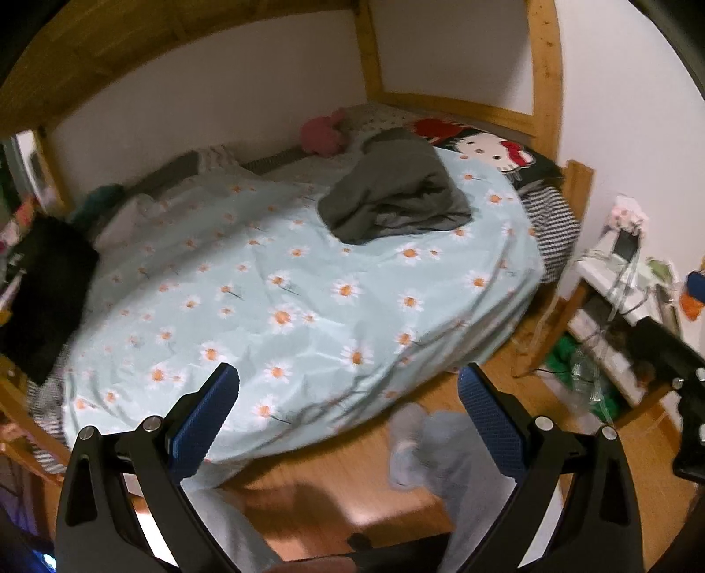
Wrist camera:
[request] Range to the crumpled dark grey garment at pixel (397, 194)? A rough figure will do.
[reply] 53 centimeters
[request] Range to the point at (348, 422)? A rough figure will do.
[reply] 55 centimeters
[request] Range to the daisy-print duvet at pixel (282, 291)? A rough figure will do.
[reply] 55 centimeters
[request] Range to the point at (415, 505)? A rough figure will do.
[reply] 60 centimeters
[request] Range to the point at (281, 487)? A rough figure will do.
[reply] 68 centimeters
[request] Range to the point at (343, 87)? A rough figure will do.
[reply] 129 centimeters
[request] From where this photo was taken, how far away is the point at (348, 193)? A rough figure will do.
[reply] 56 centimeters
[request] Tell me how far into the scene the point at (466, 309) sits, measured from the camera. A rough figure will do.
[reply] 52 centimeters
